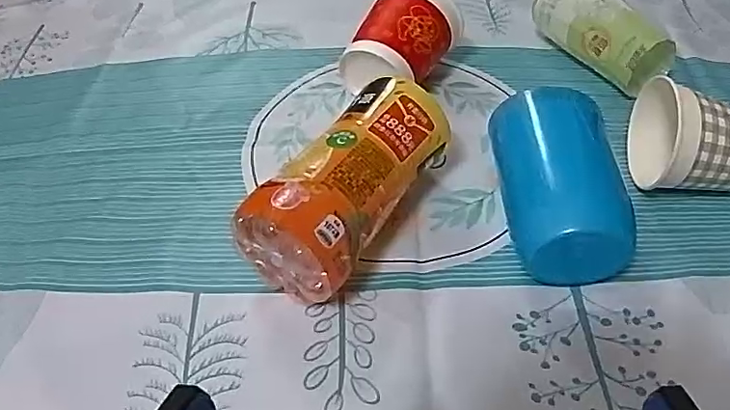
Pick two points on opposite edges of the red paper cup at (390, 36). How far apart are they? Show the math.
Actual size ≈ 6.1 cm
Endpoints: (363, 18), (437, 68)
Size in the image = √((437 − 363)² + (68 − 18)²) = 89 px
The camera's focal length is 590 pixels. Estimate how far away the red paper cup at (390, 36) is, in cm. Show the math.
Distance = focal length × actual size ÷ size in the image = 590 × 6.1 ÷ 89 = 40.4 cm
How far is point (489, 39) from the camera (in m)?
0.47
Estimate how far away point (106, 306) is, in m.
0.30
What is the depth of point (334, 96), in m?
0.41
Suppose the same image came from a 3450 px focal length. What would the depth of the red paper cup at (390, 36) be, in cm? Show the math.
Distance = focal length × actual size ÷ size in the image = 3450 × 6.1 ÷ 89 = 236.5 cm
